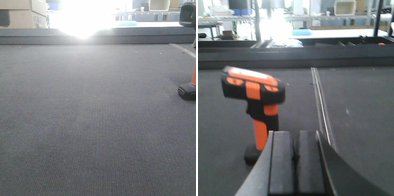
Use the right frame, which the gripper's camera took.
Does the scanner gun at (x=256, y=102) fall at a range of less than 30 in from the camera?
Yep.

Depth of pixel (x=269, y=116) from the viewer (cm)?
About 35.0 cm.

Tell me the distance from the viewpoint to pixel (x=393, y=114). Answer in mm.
About 537 mm.

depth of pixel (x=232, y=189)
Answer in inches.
About 13.2 in.

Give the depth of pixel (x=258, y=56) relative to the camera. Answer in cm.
About 92.3 cm.

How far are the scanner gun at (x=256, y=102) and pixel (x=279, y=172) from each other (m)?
About 0.243 m.

